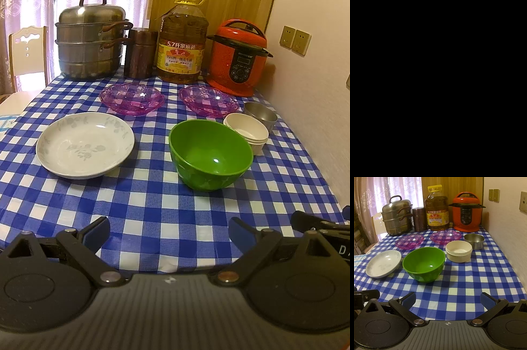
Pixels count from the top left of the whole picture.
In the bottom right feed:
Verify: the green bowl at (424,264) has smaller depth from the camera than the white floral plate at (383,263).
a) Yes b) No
a
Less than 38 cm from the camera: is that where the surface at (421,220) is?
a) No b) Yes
a
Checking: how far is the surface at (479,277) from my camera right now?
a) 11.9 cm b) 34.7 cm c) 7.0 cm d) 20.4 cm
b
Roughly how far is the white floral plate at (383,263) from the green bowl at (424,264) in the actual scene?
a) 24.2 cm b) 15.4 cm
a
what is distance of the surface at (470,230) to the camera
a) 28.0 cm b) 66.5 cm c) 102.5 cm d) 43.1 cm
b
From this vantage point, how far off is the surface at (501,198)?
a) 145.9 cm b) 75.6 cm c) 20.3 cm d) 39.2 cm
d
